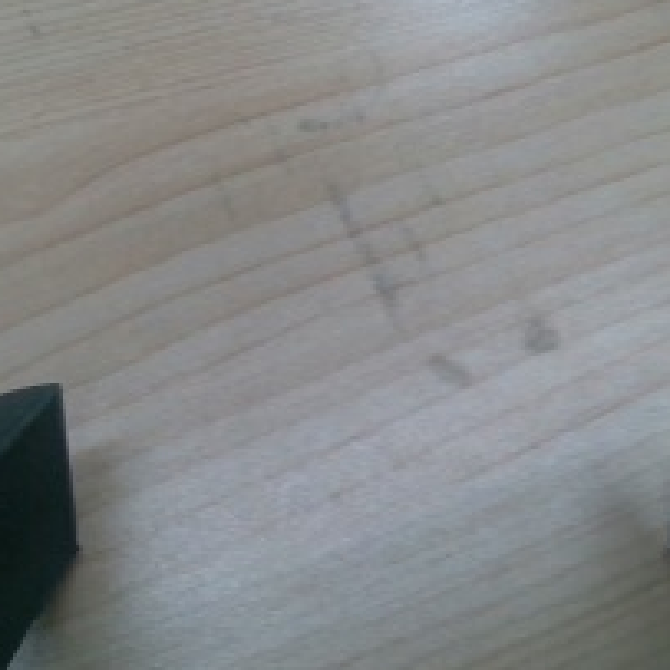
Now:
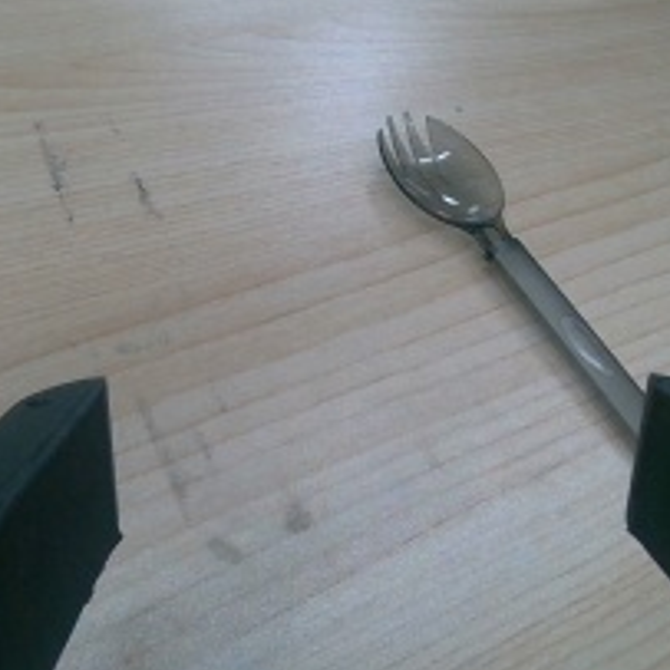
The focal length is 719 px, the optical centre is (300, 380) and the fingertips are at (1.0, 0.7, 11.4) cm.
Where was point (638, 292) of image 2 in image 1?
out of view
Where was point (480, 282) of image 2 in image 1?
out of view
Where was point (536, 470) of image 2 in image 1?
out of view
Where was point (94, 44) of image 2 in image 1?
out of view
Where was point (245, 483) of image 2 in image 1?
[471, 291]
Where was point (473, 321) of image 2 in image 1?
out of view
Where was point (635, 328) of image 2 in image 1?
out of view
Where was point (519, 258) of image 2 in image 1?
out of view
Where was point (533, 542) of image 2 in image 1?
out of view
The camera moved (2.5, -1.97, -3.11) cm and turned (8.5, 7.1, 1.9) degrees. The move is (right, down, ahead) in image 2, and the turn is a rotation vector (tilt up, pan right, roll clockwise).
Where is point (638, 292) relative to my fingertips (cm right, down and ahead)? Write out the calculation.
Same point in image 1: out of view, so can't triangulate
Estimated depth ≈ 20.2 cm
Right of the camera = (x - centre x) * depth / focal length = (638 - 300) * 20.2 / 719 = 9.5 cm
Down from the camera = (y - centre y) * depth / focal length = (292 - 380) * 20.2 / 719 = -2.5 cm
From the fingertips = (right, down, depth) - fingertips = (9.5, -2.5, 20.2) - (1.0, 0.7, 11.4) = (8.5, -3.2, 8.8) cm
If I closed now, would that point be between the fingertips? no
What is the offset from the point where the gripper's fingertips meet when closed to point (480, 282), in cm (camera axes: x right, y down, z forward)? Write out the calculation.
Same point in image 1: out of view, so can't triangulate
Estimated depth ≈ 19.6 cm
Right of the camera = (x - centre x) * depth / focal length = (480 - 300) * 19.6 / 719 = 4.9 cm
Down from the camera = (y - centre y) * depth / focal length = (282 - 380) * 19.6 / 719 = -2.7 cm
From the fingertips = (right, down, depth) - fingertips = (4.9, -2.7, 19.6) - (1.0, 0.7, 11.4) = (3.9, -3.4, 8.2) cm
If I closed now, would that point be between the fingertips? no
